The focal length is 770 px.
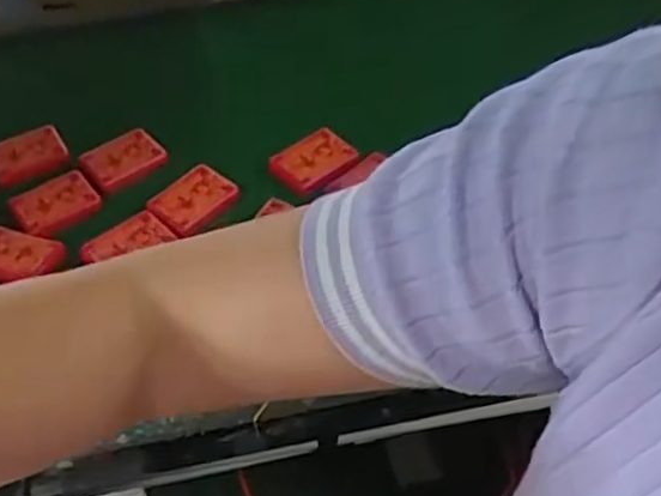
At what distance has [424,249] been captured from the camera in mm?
258

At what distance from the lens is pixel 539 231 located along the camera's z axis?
0.764ft

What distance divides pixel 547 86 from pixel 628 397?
9.8cm

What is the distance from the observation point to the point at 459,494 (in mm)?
1372

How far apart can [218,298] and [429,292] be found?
0.09m

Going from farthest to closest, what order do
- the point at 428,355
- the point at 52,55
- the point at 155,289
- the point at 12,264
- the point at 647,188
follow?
the point at 52,55
the point at 12,264
the point at 155,289
the point at 428,355
the point at 647,188

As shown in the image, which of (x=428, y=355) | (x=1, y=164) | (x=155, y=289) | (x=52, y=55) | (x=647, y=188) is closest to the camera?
(x=647, y=188)

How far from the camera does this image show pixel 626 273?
0.719ft

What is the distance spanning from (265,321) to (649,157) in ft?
0.49

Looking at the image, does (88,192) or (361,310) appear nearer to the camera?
(361,310)

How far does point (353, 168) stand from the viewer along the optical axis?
2.497 feet

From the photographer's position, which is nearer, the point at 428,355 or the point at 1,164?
the point at 428,355

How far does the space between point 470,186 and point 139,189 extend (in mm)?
581

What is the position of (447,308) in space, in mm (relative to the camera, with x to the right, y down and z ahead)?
(39, 20, 262)

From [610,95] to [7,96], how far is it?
1.06 metres

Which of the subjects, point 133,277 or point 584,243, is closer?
point 584,243

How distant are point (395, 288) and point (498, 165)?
2.08 inches

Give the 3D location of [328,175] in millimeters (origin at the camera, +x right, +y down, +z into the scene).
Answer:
(-2, -71, 764)

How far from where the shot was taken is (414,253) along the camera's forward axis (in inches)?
10.22

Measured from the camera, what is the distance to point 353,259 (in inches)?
10.73

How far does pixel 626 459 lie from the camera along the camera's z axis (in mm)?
234

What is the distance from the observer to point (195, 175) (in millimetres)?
758

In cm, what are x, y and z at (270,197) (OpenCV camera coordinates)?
(-5.8, -4.9, 74.1)
